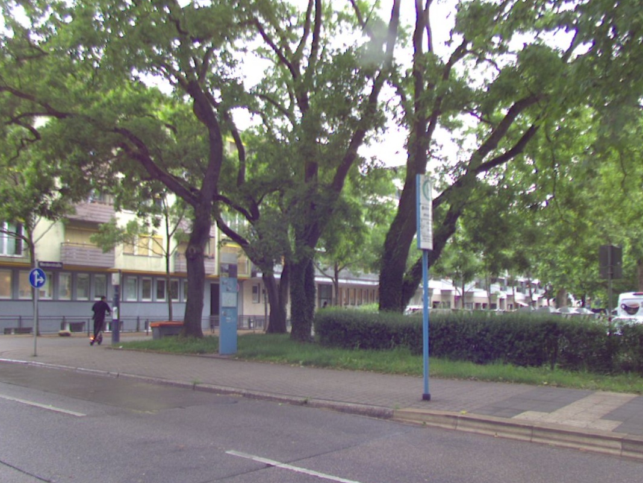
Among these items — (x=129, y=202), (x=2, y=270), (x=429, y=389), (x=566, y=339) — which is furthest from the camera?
(x=2, y=270)

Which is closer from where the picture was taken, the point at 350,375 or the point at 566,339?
the point at 350,375

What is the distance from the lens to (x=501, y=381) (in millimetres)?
11133

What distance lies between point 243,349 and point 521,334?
787cm

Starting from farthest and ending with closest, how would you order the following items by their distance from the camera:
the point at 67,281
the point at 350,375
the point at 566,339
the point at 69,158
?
the point at 67,281
the point at 69,158
the point at 566,339
the point at 350,375

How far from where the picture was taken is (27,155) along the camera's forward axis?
23707 millimetres

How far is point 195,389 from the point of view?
443 inches

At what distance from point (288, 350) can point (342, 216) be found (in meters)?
5.23

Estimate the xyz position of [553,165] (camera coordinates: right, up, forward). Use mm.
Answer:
(9126, 2865, 24520)

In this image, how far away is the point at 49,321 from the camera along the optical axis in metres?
29.9

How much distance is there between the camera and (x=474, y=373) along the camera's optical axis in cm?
1176

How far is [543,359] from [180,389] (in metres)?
8.19

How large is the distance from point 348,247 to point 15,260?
766 inches

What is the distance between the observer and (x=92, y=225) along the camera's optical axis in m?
38.8

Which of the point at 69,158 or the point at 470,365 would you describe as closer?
the point at 470,365

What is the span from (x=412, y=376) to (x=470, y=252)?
9.13m

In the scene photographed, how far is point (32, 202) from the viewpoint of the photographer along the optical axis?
961 inches

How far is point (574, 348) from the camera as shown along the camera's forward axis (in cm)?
1326

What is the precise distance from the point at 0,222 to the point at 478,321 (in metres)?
24.2

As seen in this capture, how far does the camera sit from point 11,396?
383 inches

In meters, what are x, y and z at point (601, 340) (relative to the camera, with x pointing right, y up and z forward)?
(6.00, -2.08, 13.09)

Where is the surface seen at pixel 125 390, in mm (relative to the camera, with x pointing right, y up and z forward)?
(-3752, -2758, 11154)

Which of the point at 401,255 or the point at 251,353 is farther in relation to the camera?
the point at 401,255
